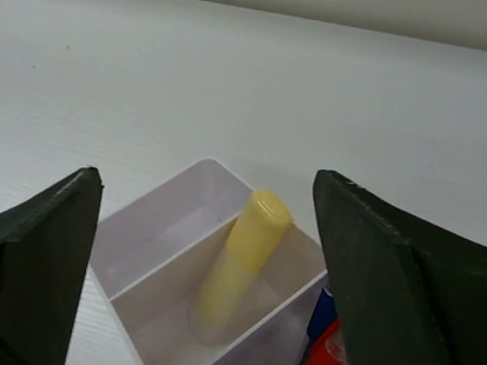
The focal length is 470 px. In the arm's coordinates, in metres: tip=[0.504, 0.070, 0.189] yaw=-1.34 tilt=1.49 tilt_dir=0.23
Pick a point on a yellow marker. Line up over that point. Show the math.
Yellow marker: pixel (260, 227)
Where the gripper would land: (198, 295)
Gap right in the picture ≈ 0.029 m
Gap up in the picture ≈ 0.017 m
Picture right, in the arm's axes = (cos(yaw), sin(yaw)) = (cos(-1.34), sin(-1.34)) = (0.229, -0.973)
Picture up, in the arm's axes = (-sin(yaw), cos(yaw)) = (0.973, 0.229)
Move = gap right * picture right + gap up * picture up = 0.029 * (0.229, -0.973) + 0.017 * (0.973, 0.229) = (0.023, -0.024) m
Goal = tip + move = (0.504, 0.070) + (0.023, -0.024) = (0.527, 0.046) m
Length of the move = sqrt(0.023^2 + (-0.024)^2) = 0.033 m
Lined up before moving (within 0.02 m)? 0.033 >= 0.02, so no
